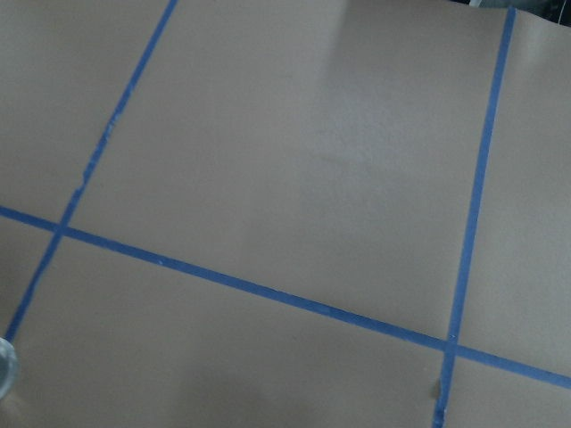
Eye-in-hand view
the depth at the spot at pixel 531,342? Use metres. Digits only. 0.382
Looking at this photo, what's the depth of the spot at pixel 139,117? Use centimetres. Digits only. 46.6
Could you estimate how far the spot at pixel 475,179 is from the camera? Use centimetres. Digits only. 43.4
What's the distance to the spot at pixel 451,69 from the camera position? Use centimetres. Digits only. 47.6
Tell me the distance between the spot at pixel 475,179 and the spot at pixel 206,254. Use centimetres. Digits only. 29.0
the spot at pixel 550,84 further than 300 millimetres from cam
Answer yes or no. yes
